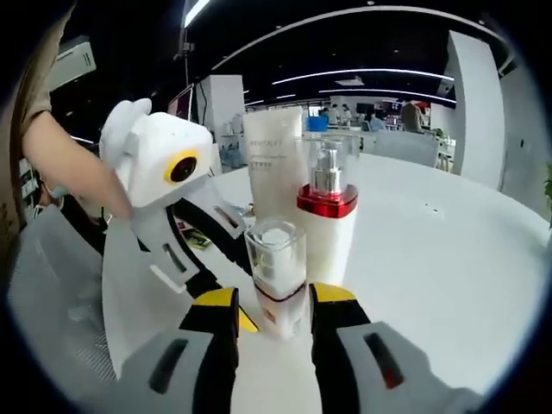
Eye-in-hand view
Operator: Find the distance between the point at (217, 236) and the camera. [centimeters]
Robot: 15 centimeters.
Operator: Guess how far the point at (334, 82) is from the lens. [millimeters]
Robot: 4077 millimeters.
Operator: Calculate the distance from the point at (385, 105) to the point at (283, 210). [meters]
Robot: 4.90 meters.
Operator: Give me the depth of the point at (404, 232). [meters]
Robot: 0.26 meters.
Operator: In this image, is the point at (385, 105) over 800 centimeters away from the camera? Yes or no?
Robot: No.
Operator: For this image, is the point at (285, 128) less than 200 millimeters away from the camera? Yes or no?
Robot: Yes.
